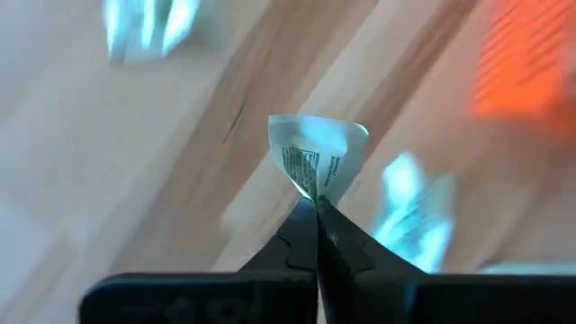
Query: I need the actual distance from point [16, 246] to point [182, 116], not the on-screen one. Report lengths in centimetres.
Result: Just about 9.8 centimetres.
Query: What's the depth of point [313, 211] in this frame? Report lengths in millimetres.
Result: That's 93 millimetres.
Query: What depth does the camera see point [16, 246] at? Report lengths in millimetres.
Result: Around 136 millimetres.
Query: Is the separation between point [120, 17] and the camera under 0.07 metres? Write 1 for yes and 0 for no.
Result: 0
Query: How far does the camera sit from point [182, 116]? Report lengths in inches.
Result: Estimated at 5.7 inches.
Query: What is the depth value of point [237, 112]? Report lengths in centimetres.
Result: Depth: 14.7 centimetres.
